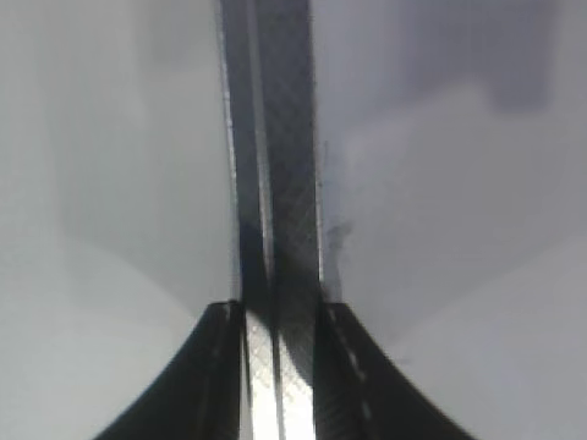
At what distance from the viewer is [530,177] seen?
0.451 feet

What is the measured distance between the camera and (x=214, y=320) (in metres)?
0.11

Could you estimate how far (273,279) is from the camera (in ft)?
0.43

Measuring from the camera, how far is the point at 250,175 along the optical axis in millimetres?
124

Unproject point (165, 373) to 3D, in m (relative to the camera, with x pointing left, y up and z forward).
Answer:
(0.019, -0.023, 0.090)

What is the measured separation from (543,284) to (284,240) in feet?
0.21

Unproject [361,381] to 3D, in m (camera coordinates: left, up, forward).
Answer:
(-0.010, -0.023, 0.088)

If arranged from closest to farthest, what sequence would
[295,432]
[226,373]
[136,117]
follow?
[226,373], [136,117], [295,432]

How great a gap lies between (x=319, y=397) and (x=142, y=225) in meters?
0.05

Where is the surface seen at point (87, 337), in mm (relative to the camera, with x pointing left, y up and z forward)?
(44, -25, 130)

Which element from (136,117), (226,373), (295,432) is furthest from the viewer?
(295,432)

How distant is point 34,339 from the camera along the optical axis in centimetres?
12.8

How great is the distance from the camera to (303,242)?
5.08 inches

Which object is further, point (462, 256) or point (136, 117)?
point (462, 256)

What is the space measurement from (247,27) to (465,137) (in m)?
0.05

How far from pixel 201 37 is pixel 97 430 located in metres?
0.09

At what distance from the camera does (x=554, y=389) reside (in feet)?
0.48

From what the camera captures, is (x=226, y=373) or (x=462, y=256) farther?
(x=462, y=256)

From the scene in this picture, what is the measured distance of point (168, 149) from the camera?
0.12 metres

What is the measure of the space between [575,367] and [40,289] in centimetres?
12.1

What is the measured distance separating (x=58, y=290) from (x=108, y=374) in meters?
0.02

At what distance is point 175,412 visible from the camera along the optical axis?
80 mm
